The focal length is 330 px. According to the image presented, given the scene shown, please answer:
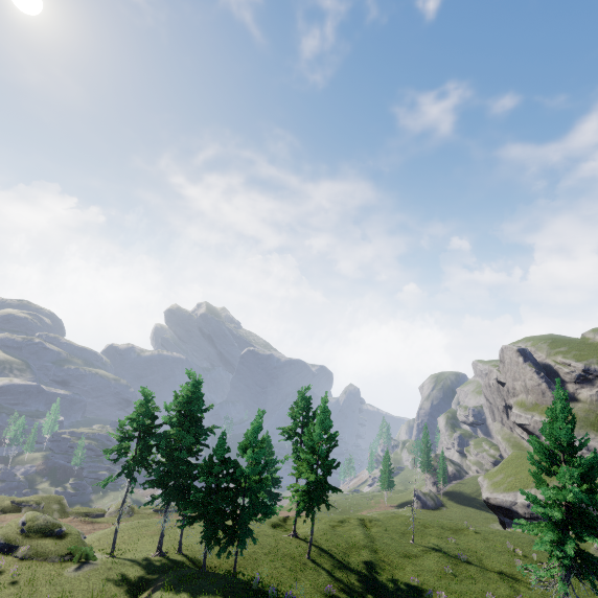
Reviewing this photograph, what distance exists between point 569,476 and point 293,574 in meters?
20.7

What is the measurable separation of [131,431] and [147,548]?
9864 mm

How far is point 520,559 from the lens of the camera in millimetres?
31953

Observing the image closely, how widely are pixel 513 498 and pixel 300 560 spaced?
34703 millimetres

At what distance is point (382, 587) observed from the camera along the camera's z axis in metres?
26.6

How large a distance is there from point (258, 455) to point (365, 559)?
613 inches

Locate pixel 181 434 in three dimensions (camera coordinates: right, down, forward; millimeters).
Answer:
(-9318, 10892, 27389)

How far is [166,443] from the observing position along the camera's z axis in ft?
90.8

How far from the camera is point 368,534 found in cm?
3451

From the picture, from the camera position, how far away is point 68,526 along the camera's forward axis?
28.3m

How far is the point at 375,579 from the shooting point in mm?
27466

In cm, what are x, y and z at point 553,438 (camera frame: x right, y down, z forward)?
(1637, 904, 2117)

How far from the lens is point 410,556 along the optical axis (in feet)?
103

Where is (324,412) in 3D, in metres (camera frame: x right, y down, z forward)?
(2.40, 10.48, 30.83)

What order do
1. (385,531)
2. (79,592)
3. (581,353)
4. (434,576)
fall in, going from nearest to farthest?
(79,592), (434,576), (385,531), (581,353)

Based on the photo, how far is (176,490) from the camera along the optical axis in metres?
26.5

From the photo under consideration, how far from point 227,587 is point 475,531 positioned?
30.9 m

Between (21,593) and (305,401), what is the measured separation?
76.4 feet

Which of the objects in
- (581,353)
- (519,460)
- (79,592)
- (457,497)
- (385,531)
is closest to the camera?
(79,592)

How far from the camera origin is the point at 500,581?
1123 inches

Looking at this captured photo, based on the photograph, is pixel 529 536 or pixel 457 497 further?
pixel 457 497

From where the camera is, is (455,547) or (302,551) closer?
(302,551)

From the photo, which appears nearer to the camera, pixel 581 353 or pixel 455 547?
pixel 455 547
